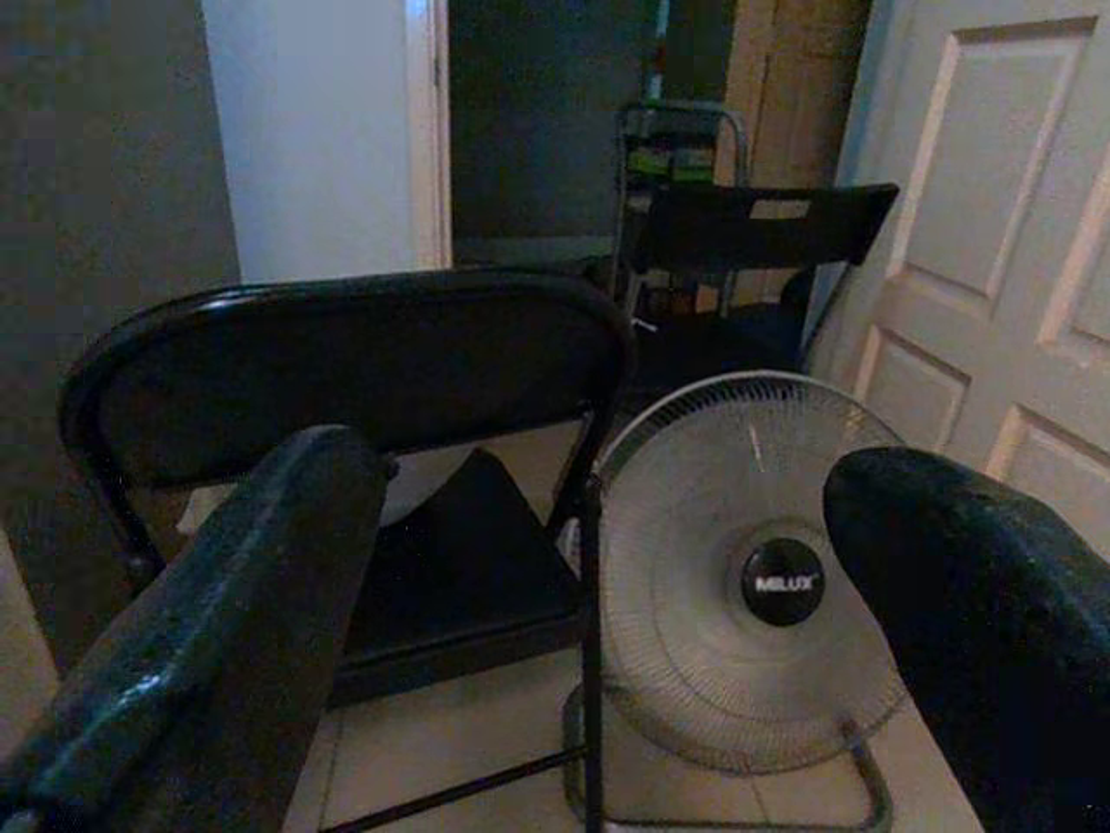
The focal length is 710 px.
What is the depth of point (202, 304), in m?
0.409
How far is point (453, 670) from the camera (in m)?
0.629
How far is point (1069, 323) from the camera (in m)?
0.767
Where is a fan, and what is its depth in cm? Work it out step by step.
Location: (750, 663)
Endpoints: (747, 374), (755, 773)
Size in the image = sqrt((755 - 747)^2 + (773 - 374)^2) = 399 px
True size ≈ 42.2 cm
Distance from the camera = focal length * true size / size in the image = 710 * 42.2 / 399 = 75.1 cm
